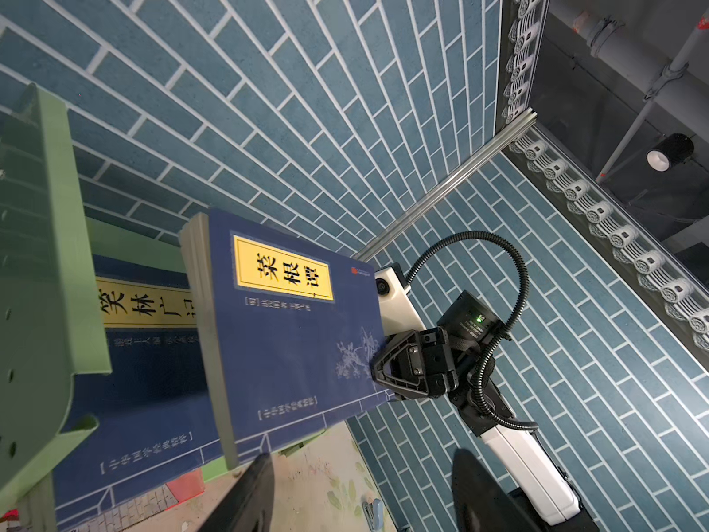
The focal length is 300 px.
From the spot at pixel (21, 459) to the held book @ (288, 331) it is 12 cm.
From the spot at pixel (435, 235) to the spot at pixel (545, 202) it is 31 cm.
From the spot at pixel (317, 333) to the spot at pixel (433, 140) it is 69 cm.
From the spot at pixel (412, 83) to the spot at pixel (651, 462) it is 95 cm.
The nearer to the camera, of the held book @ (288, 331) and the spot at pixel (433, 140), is the held book @ (288, 331).
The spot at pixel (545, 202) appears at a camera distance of 83 cm.
